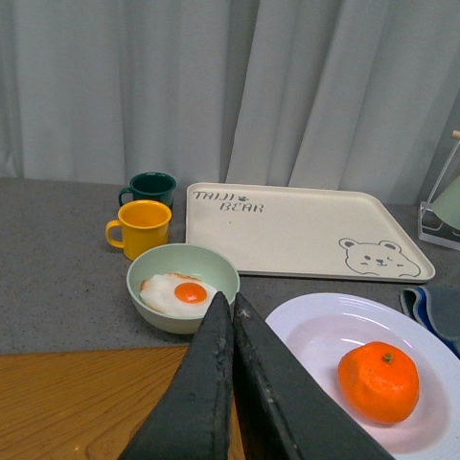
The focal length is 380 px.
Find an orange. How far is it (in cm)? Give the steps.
Location: (377, 374)
Endpoints: (354, 408), (406, 355)
Size in the image = √((406 - 354)² + (408 - 355)²) = 74 px
True size ≈ 7.1 cm
Depth = focal length · true size / size in the image = 380 · 7.1 / 74 = 36.5 cm
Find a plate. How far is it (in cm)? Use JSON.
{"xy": [319, 326], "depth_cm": 45.1}
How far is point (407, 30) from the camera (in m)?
0.595
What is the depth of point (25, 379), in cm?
37.5
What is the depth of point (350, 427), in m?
0.059
